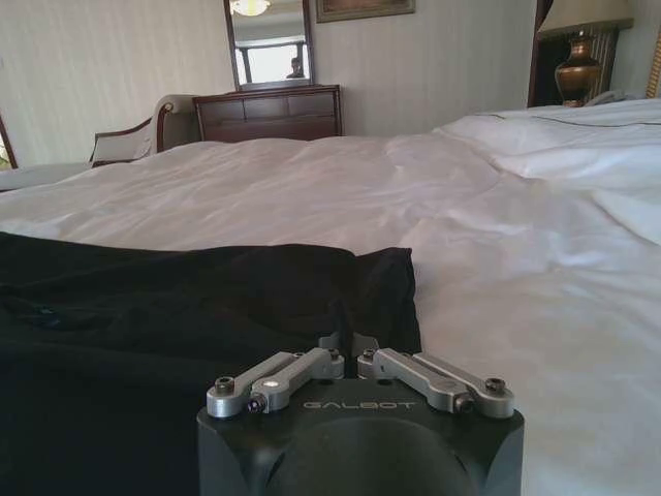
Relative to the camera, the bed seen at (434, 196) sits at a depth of 0.64 metres.
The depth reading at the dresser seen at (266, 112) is 3.15 metres.
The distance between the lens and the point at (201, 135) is 3.28 metres.
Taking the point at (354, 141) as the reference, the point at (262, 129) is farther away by 1.75 metres.
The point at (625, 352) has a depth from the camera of 0.27 metres.
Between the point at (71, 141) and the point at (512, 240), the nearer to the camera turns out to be the point at (512, 240).
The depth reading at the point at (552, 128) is 0.82 metres.
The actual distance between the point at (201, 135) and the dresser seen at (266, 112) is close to 0.58 metres.
